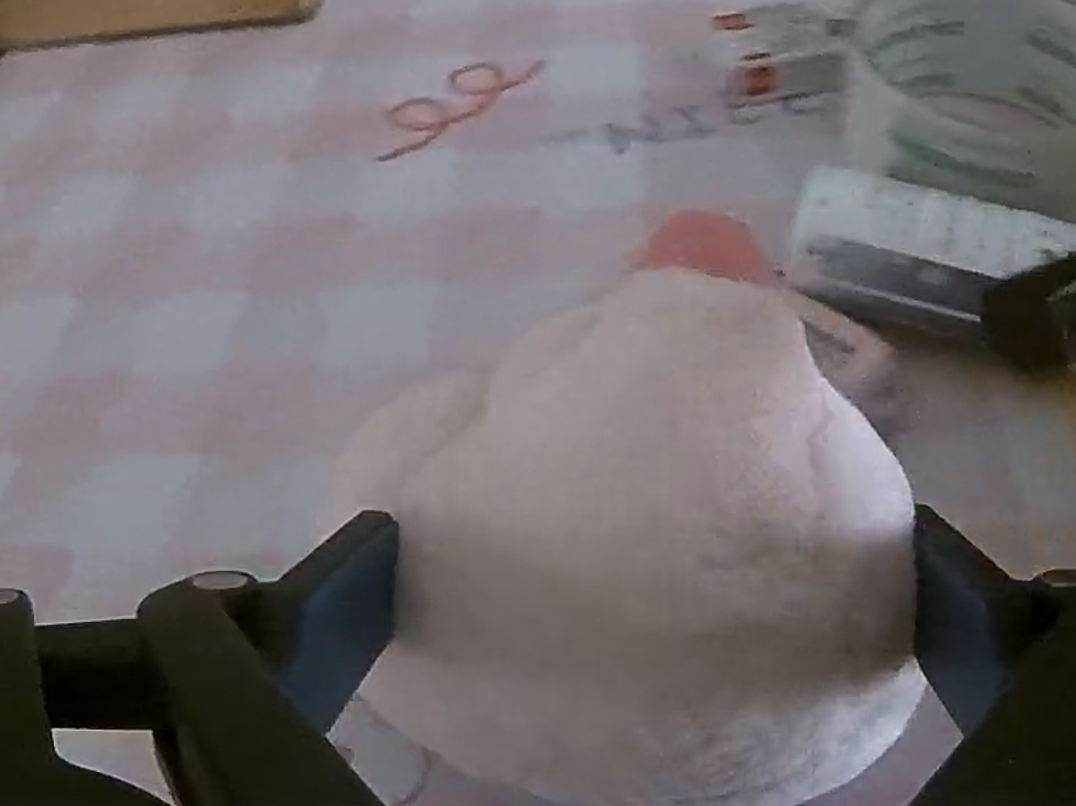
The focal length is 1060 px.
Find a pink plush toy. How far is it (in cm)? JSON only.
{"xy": [648, 544], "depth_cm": 11.8}
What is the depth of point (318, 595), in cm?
10.5
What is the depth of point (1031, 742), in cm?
7.0
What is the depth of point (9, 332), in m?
0.259
